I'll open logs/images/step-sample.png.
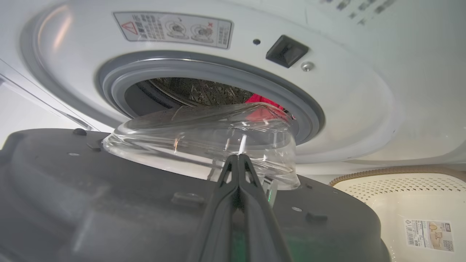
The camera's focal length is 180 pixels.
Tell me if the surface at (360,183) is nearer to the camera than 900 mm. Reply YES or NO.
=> YES
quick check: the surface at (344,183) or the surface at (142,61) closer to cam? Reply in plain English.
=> Comparing the surface at (344,183) and the surface at (142,61), the smaller distance from the camera belongs to the surface at (142,61).
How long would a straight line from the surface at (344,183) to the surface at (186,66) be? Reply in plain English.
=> The straight-line distance between the surface at (344,183) and the surface at (186,66) is 448 mm.
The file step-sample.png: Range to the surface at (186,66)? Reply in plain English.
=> From where the picture was taken, the surface at (186,66) is about 177 mm away.
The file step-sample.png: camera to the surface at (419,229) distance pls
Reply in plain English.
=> Looking through the camera, the surface at (419,229) is about 354 mm away.
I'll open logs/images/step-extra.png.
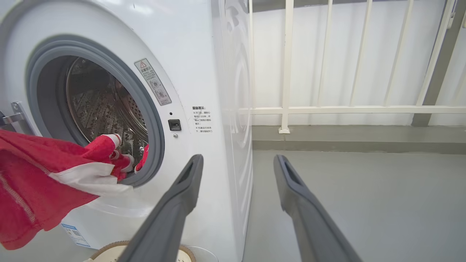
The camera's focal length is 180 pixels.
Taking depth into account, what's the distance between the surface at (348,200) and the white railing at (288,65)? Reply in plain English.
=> Straight-line distance, the surface at (348,200) to the white railing at (288,65): 822 mm.
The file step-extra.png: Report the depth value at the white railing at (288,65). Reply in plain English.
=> Looking through the camera, the white railing at (288,65) is about 1102 mm away.
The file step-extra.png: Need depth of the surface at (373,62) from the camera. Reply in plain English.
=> From where the picture was taken, the surface at (373,62) is about 1041 mm away.
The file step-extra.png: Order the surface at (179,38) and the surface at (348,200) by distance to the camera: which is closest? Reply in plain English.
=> Between the surface at (179,38) and the surface at (348,200), the one more in the foreground is the surface at (179,38).
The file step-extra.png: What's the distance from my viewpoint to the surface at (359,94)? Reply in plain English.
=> The distance from the camera to the surface at (359,94) is 1130 mm.
